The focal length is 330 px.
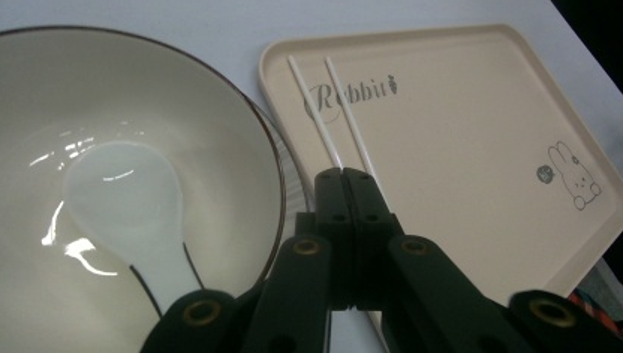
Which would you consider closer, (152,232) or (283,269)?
(283,269)

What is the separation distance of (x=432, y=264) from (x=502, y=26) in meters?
0.444

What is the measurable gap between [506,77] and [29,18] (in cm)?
43.1

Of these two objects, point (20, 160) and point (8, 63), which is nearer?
point (8, 63)

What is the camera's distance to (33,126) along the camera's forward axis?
0.134 meters

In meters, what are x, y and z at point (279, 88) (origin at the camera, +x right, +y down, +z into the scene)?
(-0.023, -0.062, 0.230)

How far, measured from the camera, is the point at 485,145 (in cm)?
30.8

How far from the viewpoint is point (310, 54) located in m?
0.256

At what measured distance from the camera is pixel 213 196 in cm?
17.2

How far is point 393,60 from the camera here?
0.296 meters

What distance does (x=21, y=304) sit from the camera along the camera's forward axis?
0.134m

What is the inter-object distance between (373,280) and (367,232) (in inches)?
0.49

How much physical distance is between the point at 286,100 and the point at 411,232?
129 mm

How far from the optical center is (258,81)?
0.222 m

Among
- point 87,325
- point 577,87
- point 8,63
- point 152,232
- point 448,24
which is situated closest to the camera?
point 8,63

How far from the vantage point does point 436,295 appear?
2.25 inches

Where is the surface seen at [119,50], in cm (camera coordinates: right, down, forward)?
(-8.0, -5.3, 13.3)
